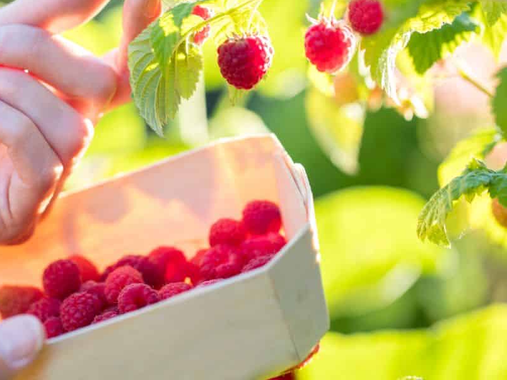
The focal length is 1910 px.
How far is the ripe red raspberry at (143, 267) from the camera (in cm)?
81.0
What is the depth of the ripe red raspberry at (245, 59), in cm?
74.0
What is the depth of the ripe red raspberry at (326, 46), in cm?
74.7
